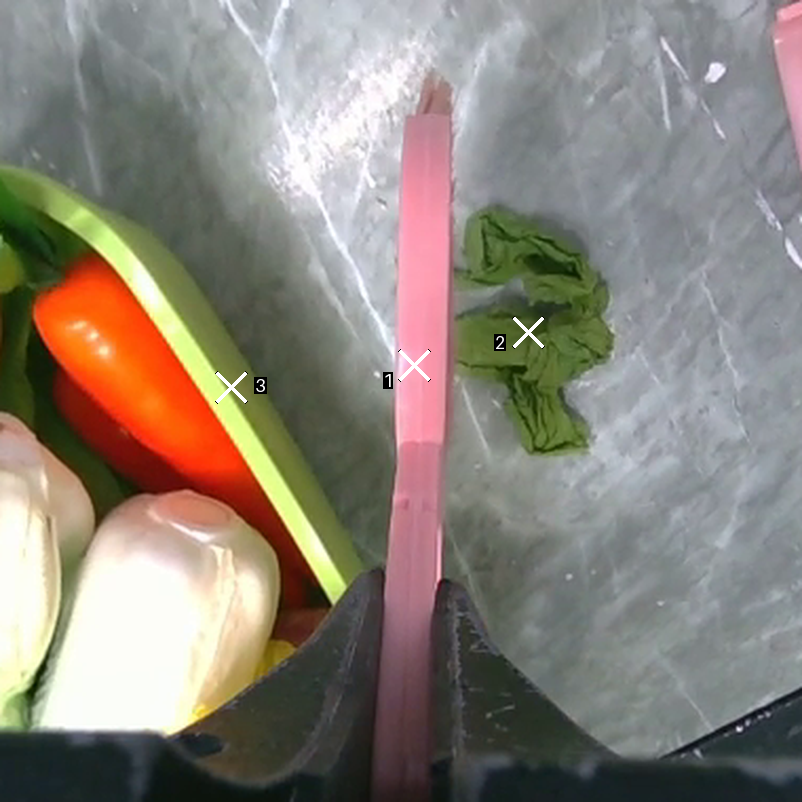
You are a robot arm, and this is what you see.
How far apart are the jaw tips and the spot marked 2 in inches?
approx. 6.9 inches

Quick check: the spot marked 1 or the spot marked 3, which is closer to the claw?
the spot marked 1

